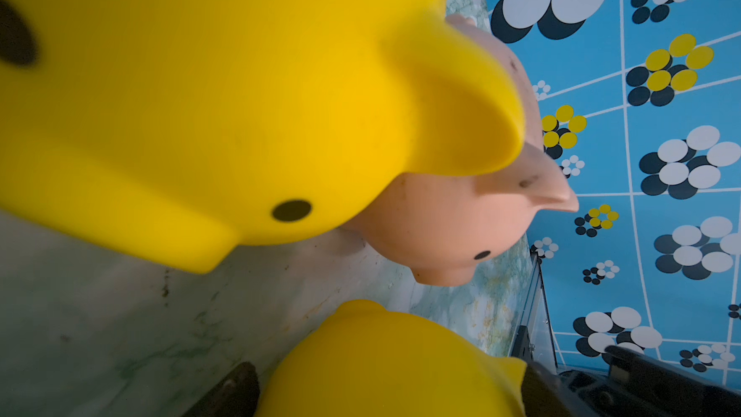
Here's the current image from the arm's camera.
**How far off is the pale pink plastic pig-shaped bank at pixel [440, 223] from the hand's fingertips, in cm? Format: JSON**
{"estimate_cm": 5.5}

